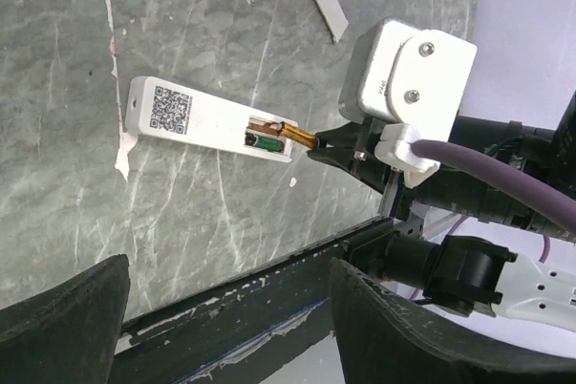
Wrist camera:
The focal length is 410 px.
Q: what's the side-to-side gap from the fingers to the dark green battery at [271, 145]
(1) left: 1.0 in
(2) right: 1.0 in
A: 2
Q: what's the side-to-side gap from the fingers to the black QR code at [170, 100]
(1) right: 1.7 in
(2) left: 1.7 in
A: 2
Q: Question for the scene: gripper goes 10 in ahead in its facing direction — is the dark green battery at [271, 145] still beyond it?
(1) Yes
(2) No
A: 2
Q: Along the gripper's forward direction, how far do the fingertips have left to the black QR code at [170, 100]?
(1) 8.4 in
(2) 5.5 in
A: 2
